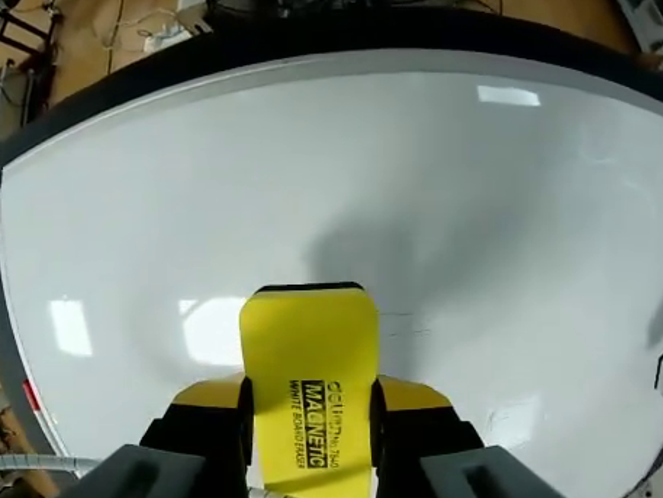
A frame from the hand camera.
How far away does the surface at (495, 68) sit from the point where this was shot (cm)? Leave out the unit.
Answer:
15.0
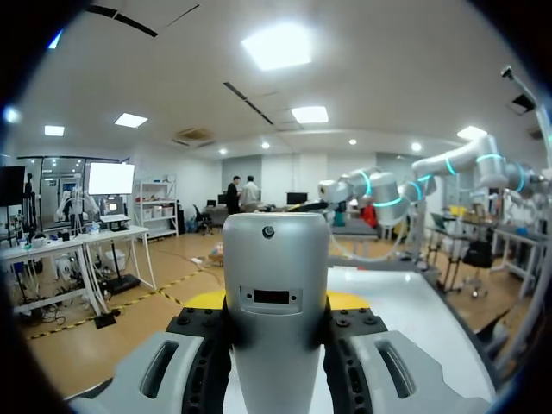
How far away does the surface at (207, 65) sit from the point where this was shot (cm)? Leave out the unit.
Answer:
151.4
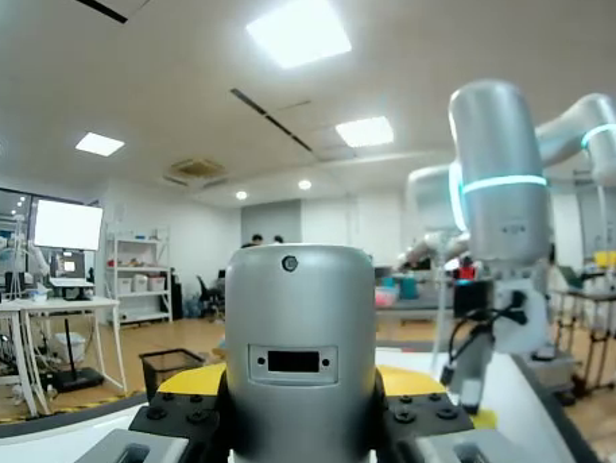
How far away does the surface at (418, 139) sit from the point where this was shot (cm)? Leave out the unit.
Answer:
343.2
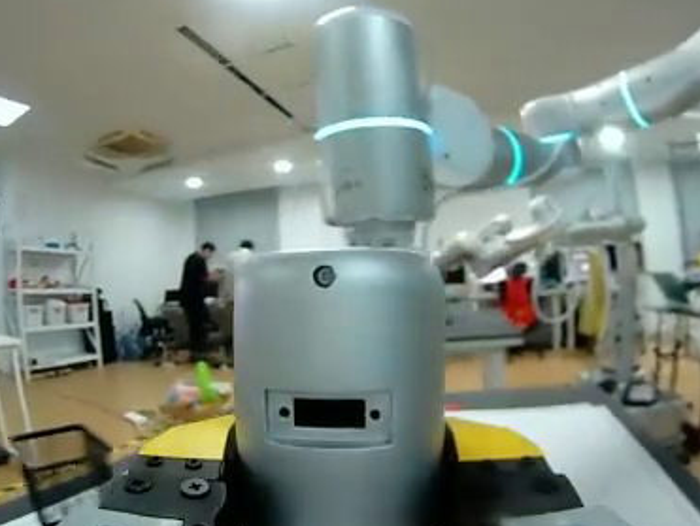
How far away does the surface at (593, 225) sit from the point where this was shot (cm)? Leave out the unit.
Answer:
166.9
